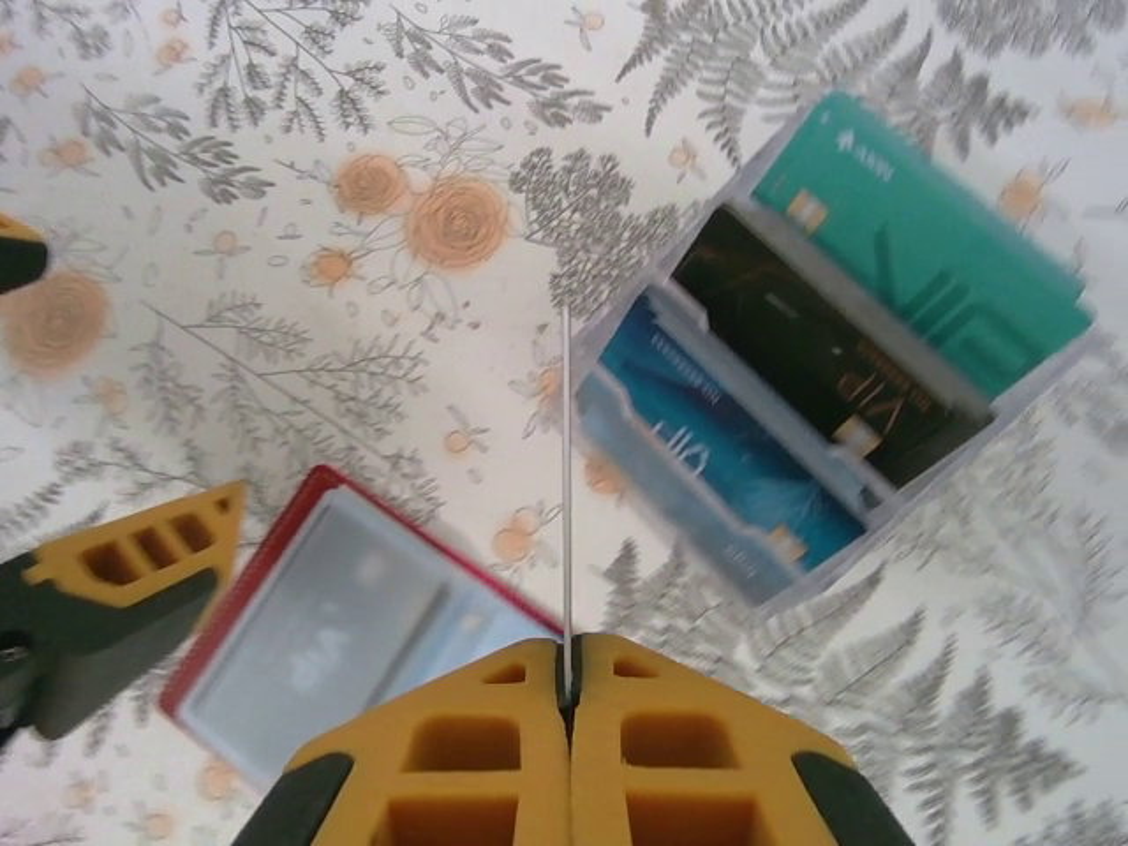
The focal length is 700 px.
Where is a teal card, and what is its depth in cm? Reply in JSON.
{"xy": [919, 242], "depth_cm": 19.0}
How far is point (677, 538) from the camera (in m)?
0.243
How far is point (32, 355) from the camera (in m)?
0.286
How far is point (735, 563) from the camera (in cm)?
22.6
